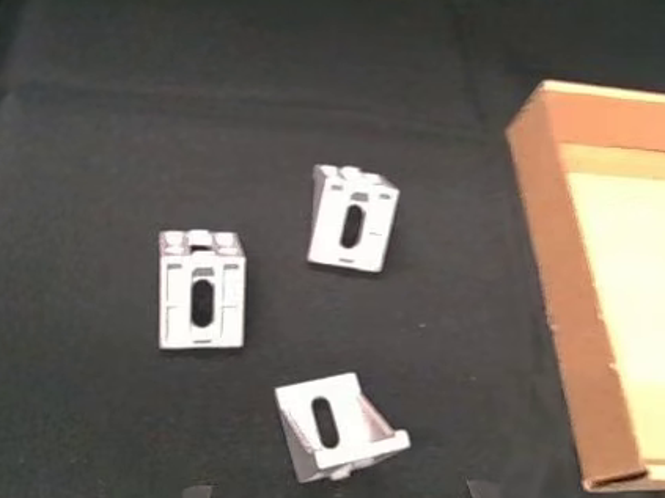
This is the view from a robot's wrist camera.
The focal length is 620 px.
(1) How do point (88, 19) and point (5, 203) compare, which is closer to the camera?
Solution: Point (5, 203)
(2) Depth-wise, point (165, 343) or point (518, 22): which comes first?
Solution: Point (165, 343)
(3) How far back from the lens is point (123, 73) (inches)?
Solution: 12.4 inches
(4) Range to point (343, 292) (inches)?
Solution: 11.3 inches
(5) Where along the depth axis is point (156, 124), counting from the camera (inches)?
Solution: 12.0 inches
